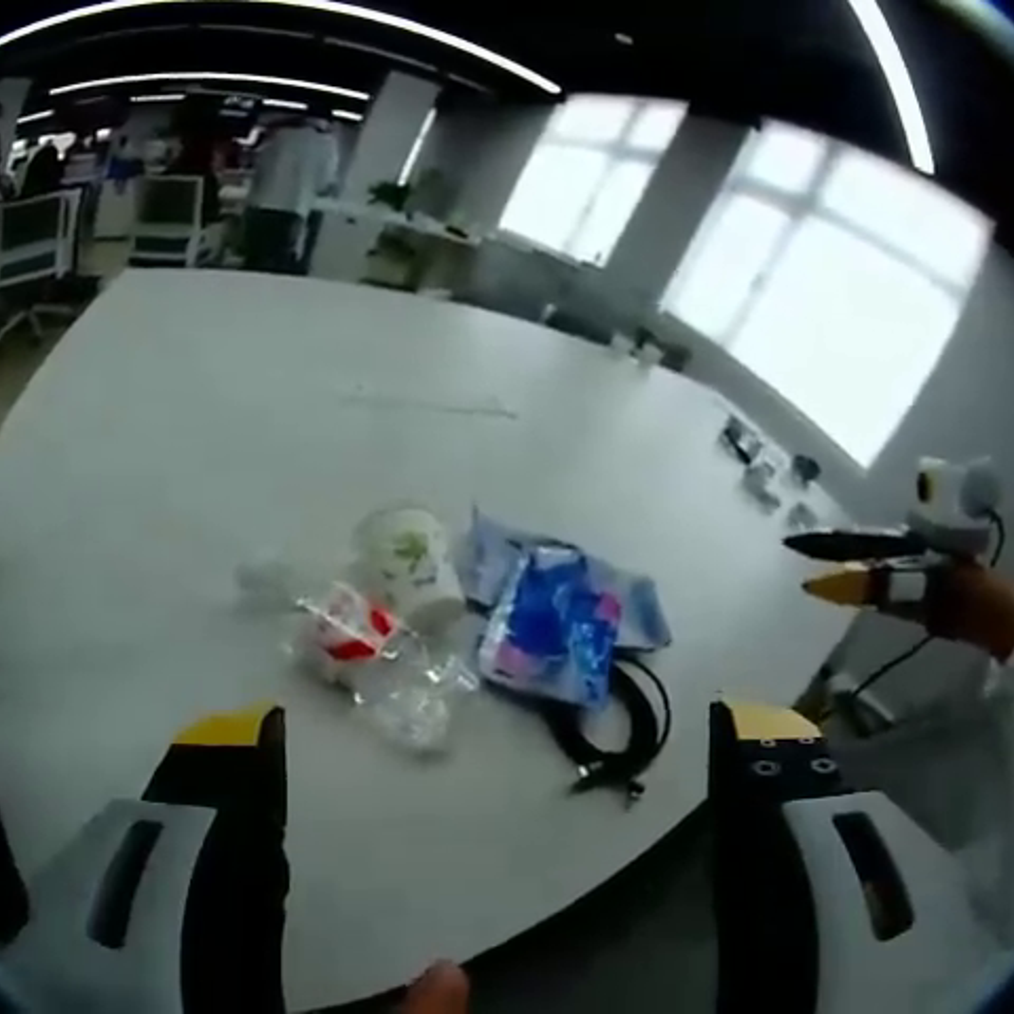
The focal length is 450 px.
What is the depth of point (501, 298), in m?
2.25
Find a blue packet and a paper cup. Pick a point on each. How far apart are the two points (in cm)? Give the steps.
Blue packet: pixel (550, 634), depth ≈ 32.7 cm
Paper cup: pixel (408, 571), depth ≈ 30.5 cm
Gap across the image ≈ 11.3 cm
Depth gap = 32.7 − 30.5 = 2.2 cm
Straight-line distance = √(gap across the image² + depth gap²) = √(11.3² + 2.2²) = 11.5 cm
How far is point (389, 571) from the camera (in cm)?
30.7
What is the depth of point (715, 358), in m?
2.42
